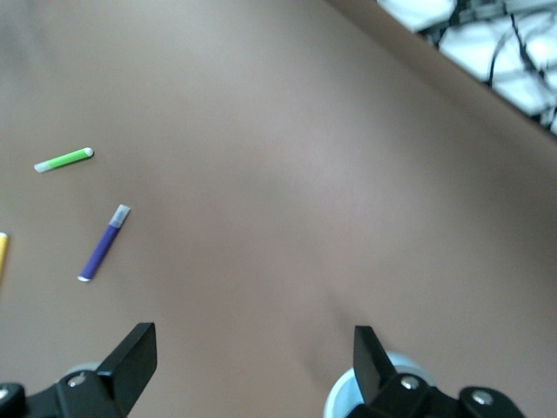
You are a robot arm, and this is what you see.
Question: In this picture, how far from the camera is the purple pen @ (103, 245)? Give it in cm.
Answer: 52 cm.

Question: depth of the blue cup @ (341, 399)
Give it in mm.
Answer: 275 mm.

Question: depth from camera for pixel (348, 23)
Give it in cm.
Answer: 48 cm.

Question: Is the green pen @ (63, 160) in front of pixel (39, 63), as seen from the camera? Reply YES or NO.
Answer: YES.

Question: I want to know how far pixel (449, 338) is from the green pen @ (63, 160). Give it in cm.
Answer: 66 cm.

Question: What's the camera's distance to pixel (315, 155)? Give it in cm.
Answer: 44 cm.

